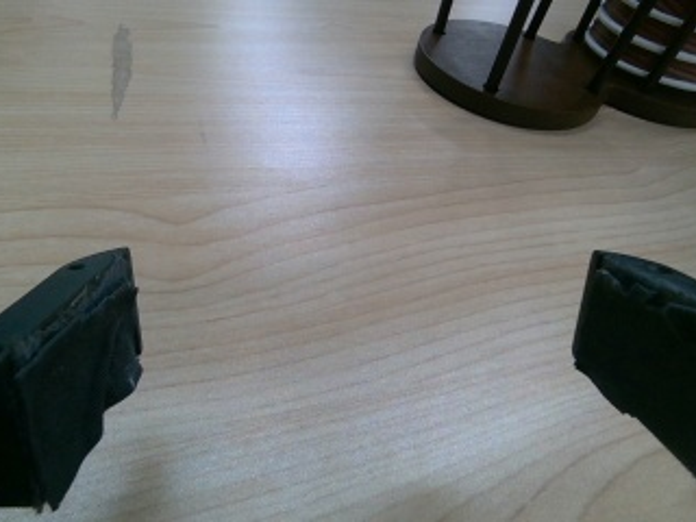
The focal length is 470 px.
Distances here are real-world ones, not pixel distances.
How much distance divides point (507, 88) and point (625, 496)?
196 millimetres

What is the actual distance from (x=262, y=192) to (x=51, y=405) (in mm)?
125

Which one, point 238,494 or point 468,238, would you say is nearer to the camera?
point 238,494

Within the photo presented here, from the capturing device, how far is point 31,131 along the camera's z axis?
0.175 meters

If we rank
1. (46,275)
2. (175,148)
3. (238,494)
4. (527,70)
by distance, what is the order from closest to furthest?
(238,494)
(46,275)
(175,148)
(527,70)

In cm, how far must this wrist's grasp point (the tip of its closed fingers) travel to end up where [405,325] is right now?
4.0

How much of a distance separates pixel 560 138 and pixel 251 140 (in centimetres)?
15.8

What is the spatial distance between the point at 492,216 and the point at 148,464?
15.1cm

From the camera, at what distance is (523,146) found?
23.7 cm

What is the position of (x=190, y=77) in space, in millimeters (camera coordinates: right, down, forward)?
(-77, -90, 224)

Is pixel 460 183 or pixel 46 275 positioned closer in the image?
pixel 46 275

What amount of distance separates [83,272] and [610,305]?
0.295 feet

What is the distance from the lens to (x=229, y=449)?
0.112 meters

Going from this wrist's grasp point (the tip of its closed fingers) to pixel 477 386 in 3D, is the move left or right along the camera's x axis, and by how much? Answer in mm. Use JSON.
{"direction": "right", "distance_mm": 37}

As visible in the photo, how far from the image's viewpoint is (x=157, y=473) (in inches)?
4.11

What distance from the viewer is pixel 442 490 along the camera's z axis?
0.380 ft

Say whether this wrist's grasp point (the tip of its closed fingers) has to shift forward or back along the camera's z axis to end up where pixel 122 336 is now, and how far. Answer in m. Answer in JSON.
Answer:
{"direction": "back", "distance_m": 0.034}

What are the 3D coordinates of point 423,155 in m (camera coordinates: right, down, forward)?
(0.033, -0.047, 0.214)

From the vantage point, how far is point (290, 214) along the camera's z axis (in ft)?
0.564

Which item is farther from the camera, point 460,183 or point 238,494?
point 460,183

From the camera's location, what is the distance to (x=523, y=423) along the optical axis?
0.133 metres

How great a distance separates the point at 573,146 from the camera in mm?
246

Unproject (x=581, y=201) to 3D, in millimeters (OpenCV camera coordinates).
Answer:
(101, -26, 214)

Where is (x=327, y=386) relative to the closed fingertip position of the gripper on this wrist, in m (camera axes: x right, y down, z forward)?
(-0.006, 0.027, 0.014)

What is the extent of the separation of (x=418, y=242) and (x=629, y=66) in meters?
0.198

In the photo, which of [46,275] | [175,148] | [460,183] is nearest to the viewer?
[46,275]

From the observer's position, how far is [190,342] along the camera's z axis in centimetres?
12.8
